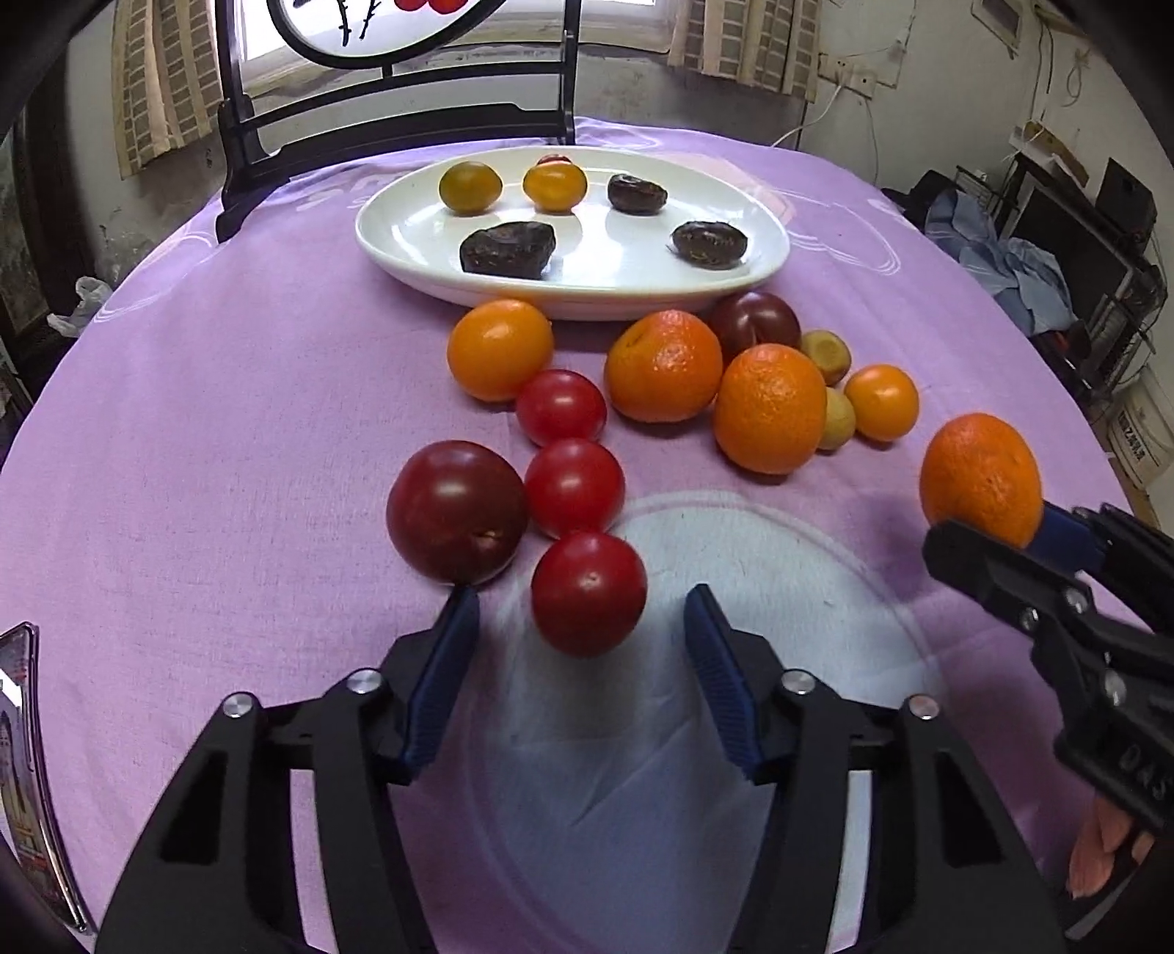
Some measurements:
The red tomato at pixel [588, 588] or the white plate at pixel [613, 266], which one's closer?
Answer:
The red tomato.
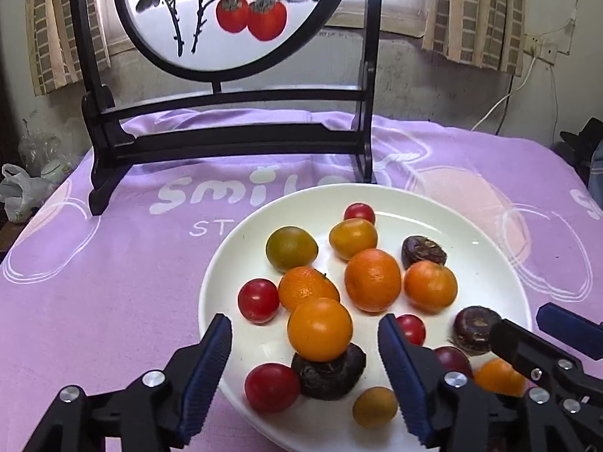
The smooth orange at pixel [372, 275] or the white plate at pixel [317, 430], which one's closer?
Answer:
The white plate.
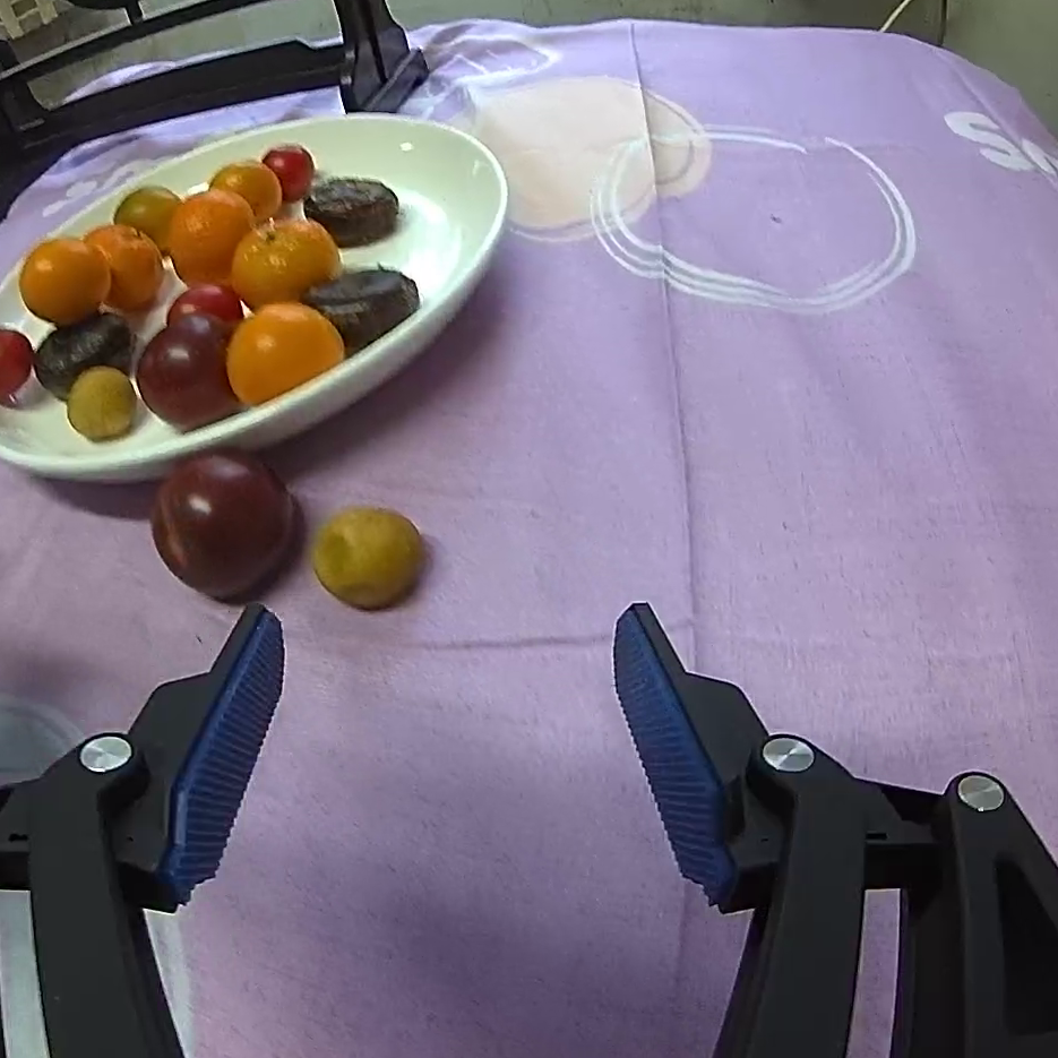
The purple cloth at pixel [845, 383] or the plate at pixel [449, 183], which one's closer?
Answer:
The purple cloth.
